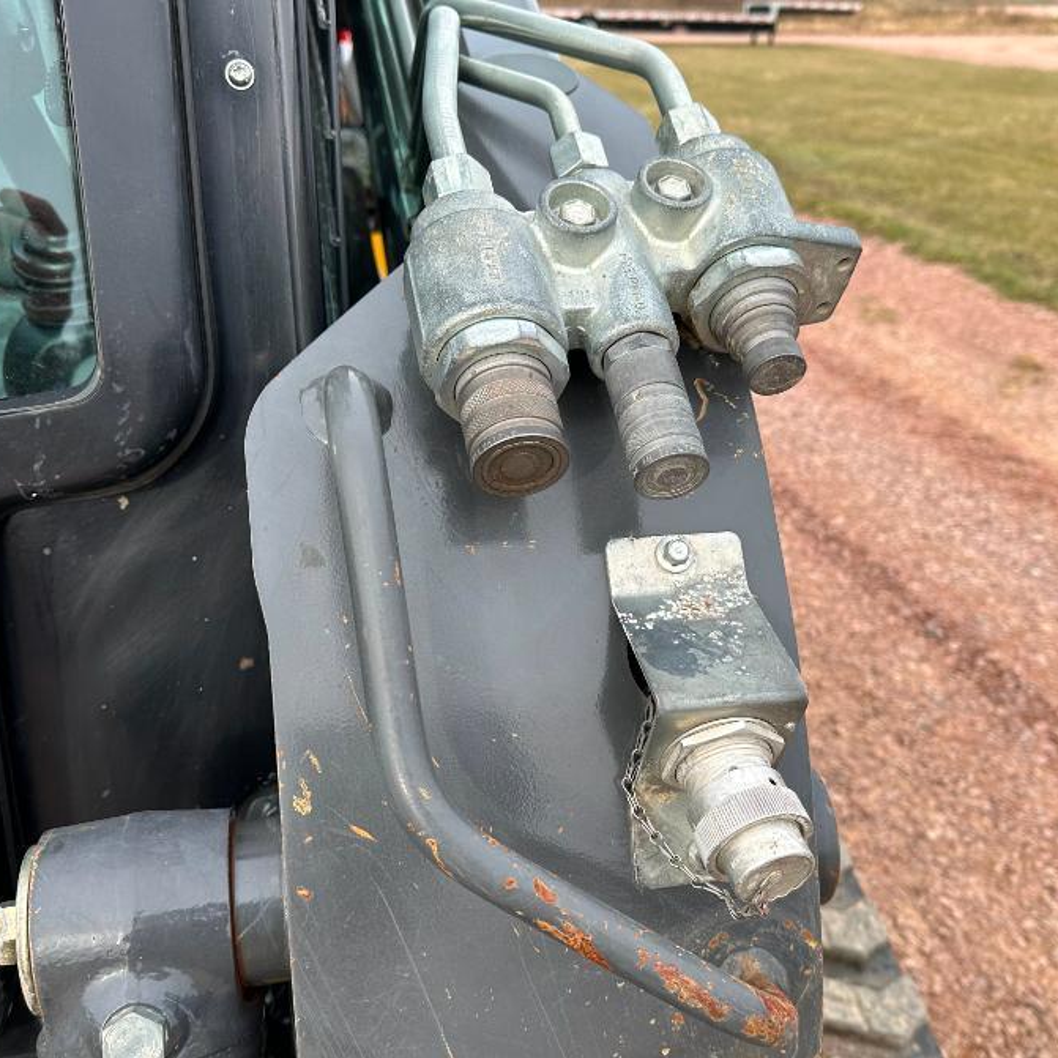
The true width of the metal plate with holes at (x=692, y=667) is 7.1 centimetres.
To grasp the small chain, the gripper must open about 0.6 centimetres.
